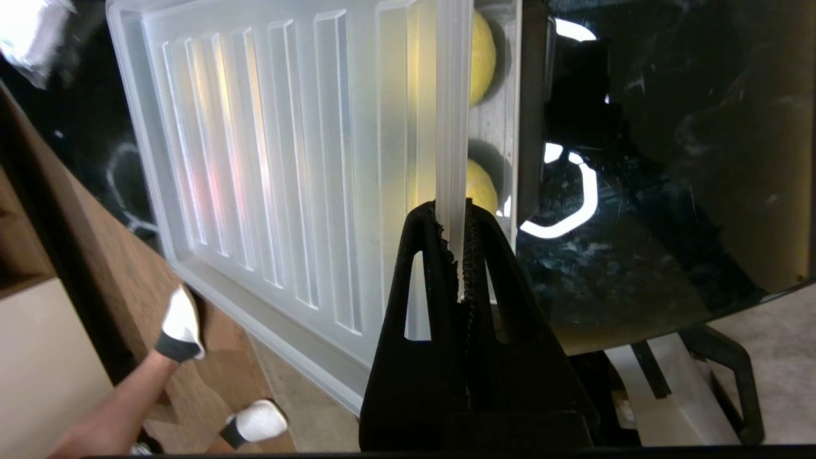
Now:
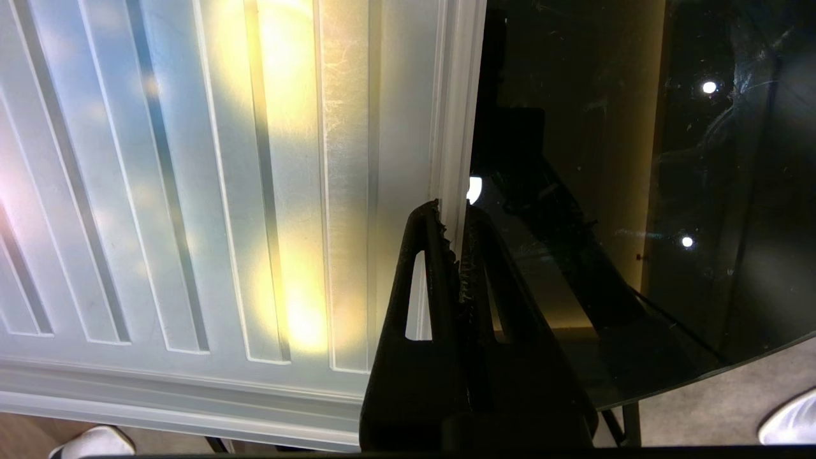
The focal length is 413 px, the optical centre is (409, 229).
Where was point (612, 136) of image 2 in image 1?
[648, 104]
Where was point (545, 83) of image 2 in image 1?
[594, 73]
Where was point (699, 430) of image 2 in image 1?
out of view
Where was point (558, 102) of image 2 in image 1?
[604, 85]
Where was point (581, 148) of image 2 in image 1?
[625, 115]
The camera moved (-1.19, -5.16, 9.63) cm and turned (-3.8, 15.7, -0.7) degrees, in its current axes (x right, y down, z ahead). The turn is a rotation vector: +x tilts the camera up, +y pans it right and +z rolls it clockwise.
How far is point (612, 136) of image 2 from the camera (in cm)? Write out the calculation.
In image 1: (648, 104)
Lens distortion: small
Without the rotation = (648, 104) rotated by (3.8, -15.7, 0.7) degrees = (519, 91)
Shift in x = 519 − 612 = -93 px
Pixels from centre = 519 − 409 = 110 px
Depth = (focal length × move right − pixels from centre × move ahead) ÷ shift = (413 × (-1.19) − 110 × 9.63) ÷ (-93) = (-491.47 − 1059.3) ÷ (-93) = -1550.77 ÷ (-93) = 16.7 cm
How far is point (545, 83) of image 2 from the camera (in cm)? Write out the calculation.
In image 1: (594, 73)
Lens distortion: small
Without the rotation = (594, 73) rotated by (3.8, -15.7, 0.7) degrees = (475, 56)
Shift in x = 475 − 545 = -70 px
Pixels from centre = 475 − 409 = 66 px
Depth = (focal length × move right − pixels from centre × move ahead) ÷ shift = (413 × (-1.19) − 66 × 9.63) ÷ (-70) = (-491.47 − 635.58) ÷ (-70) = -1127.05 ÷ (-70) = 16.1 cm
